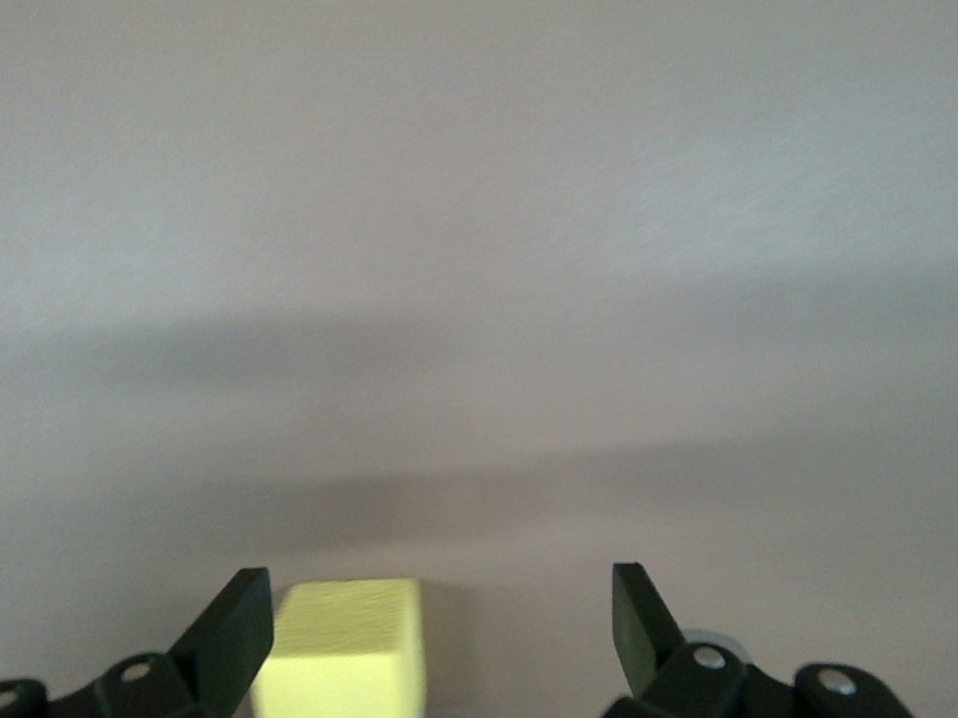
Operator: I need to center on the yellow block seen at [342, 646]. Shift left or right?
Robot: left
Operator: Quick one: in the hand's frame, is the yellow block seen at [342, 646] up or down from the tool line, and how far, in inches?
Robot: down by 2.5in
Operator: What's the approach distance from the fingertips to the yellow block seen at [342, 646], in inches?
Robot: 2.5in
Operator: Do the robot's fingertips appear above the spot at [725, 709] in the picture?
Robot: yes
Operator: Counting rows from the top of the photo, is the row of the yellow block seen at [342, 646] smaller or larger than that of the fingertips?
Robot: larger
